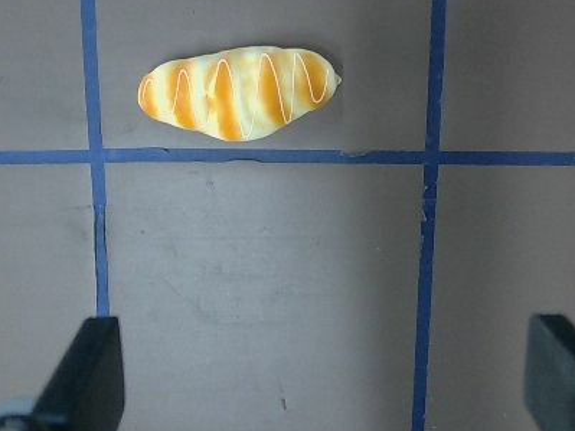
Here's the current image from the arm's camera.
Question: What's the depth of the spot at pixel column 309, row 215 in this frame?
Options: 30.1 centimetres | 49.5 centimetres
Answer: 49.5 centimetres

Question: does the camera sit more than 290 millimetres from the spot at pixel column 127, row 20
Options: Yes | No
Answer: Yes

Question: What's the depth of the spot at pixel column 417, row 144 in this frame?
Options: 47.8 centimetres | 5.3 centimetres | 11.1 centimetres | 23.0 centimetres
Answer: 47.8 centimetres

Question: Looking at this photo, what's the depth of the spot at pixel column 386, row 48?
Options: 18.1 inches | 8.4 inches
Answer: 18.1 inches

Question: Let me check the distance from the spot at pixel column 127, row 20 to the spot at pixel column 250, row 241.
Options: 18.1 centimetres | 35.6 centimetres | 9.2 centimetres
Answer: 18.1 centimetres

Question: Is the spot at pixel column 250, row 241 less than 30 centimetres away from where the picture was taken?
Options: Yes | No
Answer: No

